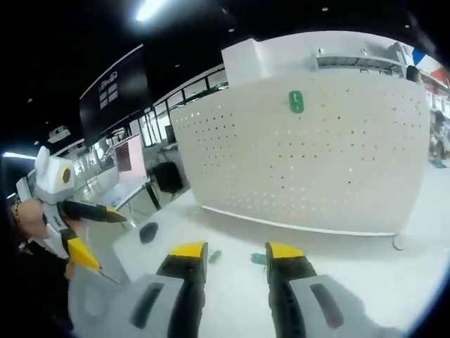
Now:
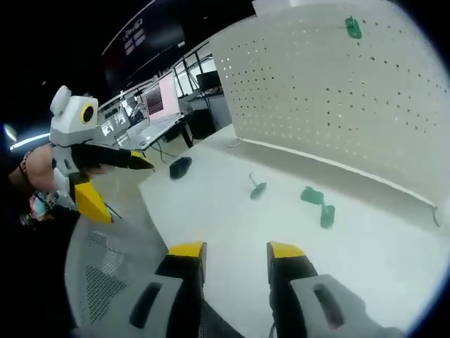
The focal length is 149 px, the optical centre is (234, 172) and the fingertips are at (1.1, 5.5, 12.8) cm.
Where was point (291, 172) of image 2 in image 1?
[245, 238]
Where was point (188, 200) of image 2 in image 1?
[157, 264]
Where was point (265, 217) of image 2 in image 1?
[222, 280]
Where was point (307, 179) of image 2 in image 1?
[260, 244]
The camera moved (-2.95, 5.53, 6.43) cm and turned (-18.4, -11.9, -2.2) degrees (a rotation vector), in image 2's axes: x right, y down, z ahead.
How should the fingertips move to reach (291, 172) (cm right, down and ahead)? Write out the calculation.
Match in image 1: (245, 238)
Lens distortion: too large to triangulate
Estimated depth ~ 33.2 cm
Right of the camera ~ 13.4 cm
Down from the camera ~ -0.2 cm
From the fingertips = (right, down, depth) - fingertips = (13.4, -0.2, 33.2) - (1.1, 5.5, 12.8) = (12.3, -5.7, 20.4) cm
If I closed now, would that point be between the fingertips? no
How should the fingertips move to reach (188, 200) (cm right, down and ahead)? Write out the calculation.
Match in image 1: (157, 264)
Lens distortion: too large to triangulate
Estimated depth ~ 34.6 cm
Right of the camera ~ -11.2 cm
Down from the camera ~ 6.6 cm
From the fingertips = (right, down, depth) - fingertips = (-11.2, 6.6, 34.6) - (1.1, 5.5, 12.8) = (-12.3, 1.1, 21.8) cm
If I closed now, would that point be between the fingertips? no
